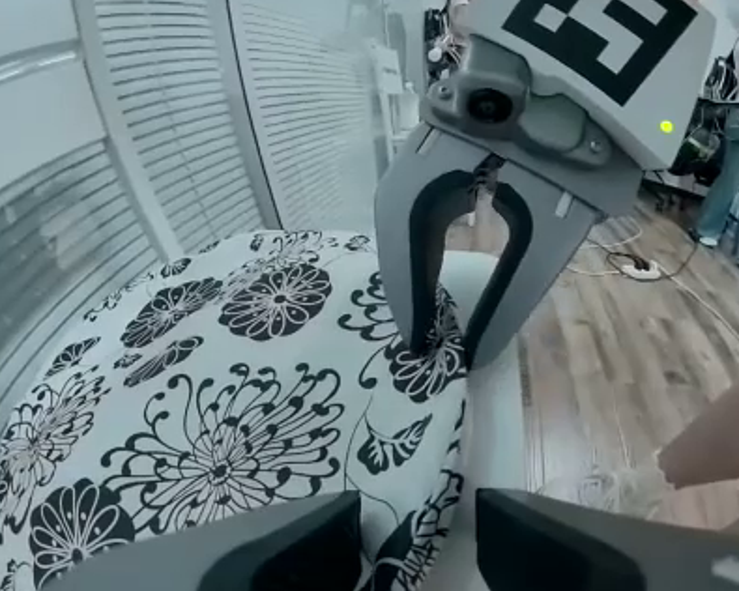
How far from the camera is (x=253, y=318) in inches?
8.55

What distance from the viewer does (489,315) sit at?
0.140 meters

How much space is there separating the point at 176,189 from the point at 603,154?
0.584 meters

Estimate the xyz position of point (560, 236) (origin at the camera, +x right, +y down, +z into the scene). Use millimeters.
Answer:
(88, -32, 117)

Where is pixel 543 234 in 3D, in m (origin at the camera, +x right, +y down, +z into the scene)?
(0.081, -0.032, 0.120)

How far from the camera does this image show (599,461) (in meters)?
0.414

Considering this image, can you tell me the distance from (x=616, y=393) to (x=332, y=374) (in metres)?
0.765

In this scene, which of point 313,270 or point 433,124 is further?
point 313,270

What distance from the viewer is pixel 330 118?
0.882m

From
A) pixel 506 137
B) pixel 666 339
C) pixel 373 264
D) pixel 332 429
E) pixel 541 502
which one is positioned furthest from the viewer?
pixel 666 339

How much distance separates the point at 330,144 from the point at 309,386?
3.034ft

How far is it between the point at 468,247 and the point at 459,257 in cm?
104.8

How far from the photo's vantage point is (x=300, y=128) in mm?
744

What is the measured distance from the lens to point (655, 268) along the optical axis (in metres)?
0.889

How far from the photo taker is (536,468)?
1.485 feet

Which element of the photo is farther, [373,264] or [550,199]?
[373,264]

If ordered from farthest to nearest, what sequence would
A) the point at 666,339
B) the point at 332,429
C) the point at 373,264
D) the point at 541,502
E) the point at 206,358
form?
the point at 666,339
the point at 373,264
the point at 206,358
the point at 332,429
the point at 541,502

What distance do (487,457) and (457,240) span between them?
4.214 feet

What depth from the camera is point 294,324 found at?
20.7cm

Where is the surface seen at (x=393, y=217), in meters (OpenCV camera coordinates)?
(0.012, -0.042, 0.152)

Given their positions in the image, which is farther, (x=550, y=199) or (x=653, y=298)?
(x=653, y=298)

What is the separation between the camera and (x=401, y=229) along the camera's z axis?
15.2 centimetres

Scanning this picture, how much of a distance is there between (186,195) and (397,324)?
20.40 inches
